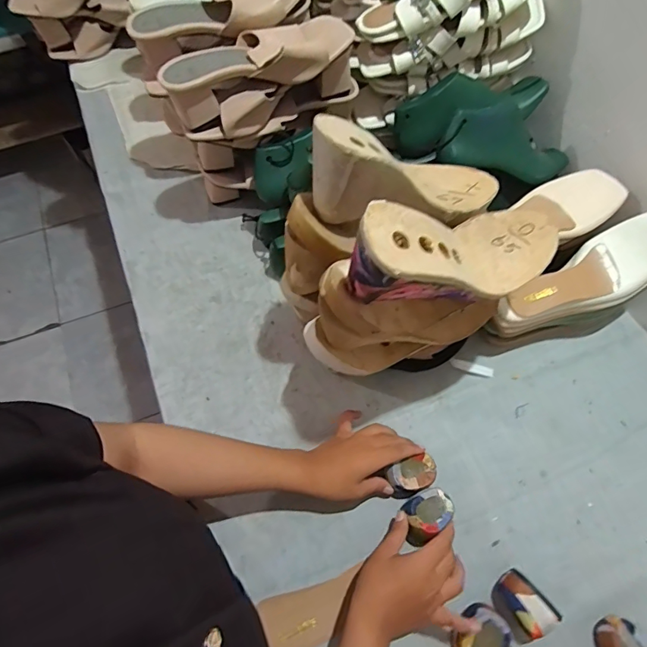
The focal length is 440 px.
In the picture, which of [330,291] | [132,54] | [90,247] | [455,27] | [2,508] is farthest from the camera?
[90,247]

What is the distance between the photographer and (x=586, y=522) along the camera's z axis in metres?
0.545

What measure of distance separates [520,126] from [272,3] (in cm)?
36.7

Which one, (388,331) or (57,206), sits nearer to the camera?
(388,331)

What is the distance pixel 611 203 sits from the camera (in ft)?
1.921

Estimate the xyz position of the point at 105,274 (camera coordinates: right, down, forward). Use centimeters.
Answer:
(-72.4, -16.3, 147.3)

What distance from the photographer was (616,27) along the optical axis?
55.4 centimetres

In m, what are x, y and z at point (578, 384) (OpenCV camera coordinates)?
(0.353, 0.084, 0.613)

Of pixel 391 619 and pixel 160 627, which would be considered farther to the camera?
pixel 391 619

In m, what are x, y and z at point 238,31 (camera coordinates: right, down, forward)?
(-0.106, -0.362, 0.548)

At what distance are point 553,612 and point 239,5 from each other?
76.7 centimetres

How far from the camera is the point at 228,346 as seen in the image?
0.633 meters

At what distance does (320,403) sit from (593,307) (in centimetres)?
37.6

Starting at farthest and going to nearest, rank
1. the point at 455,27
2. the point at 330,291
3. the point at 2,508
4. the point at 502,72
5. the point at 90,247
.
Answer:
the point at 90,247
the point at 502,72
the point at 455,27
the point at 330,291
the point at 2,508

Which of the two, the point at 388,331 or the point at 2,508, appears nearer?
the point at 2,508

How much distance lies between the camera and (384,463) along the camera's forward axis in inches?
20.11

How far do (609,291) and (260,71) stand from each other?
19.94 inches

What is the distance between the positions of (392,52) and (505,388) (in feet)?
1.585

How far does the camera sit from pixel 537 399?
605mm

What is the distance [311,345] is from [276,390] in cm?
12.5

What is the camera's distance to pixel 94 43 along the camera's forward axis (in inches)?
32.61

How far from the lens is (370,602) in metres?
0.436

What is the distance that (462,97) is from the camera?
627 mm
